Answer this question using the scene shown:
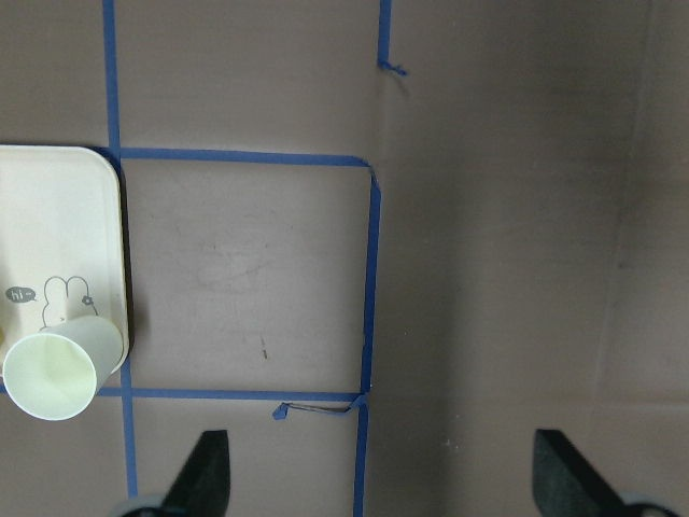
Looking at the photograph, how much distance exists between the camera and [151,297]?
1.601 feet

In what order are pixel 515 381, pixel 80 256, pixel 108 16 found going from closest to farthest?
pixel 108 16
pixel 80 256
pixel 515 381

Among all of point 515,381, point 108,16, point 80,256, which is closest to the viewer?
point 108,16

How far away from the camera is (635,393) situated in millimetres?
518

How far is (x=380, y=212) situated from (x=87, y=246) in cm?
28.0

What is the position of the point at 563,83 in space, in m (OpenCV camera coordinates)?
(0.195, -0.160, 0.450)

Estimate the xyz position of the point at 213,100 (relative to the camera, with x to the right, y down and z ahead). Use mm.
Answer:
(-120, -144, 449)

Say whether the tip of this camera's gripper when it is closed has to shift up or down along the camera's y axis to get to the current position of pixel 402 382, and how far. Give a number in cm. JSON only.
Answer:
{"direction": "down", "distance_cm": 6.8}

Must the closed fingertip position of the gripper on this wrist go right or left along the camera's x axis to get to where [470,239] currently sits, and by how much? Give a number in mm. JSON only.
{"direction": "right", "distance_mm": 107}

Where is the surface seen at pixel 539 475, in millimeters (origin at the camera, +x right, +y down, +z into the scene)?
(54, 61, 141)

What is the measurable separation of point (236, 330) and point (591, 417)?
0.380 meters

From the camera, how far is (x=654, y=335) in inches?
19.86

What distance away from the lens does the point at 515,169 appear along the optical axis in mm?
466

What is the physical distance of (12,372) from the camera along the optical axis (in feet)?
1.328

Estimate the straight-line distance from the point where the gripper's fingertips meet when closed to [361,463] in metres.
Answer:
0.401

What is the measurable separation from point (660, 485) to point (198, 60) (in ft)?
2.107

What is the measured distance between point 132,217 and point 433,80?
304mm

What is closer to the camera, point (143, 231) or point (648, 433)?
point (143, 231)

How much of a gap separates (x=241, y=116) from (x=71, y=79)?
0.501 feet

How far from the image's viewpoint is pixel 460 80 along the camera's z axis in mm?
448

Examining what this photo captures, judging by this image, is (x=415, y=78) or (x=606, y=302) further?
(x=606, y=302)

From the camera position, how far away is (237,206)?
0.470 metres

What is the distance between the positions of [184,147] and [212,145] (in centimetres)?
2.6

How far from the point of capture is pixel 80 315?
0.490 meters

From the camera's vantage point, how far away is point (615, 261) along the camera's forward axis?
0.487 meters

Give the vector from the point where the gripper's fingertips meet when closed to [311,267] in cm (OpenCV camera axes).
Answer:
(-4.7, -5.1, 32.3)

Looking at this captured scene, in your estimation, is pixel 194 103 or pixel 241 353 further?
pixel 241 353
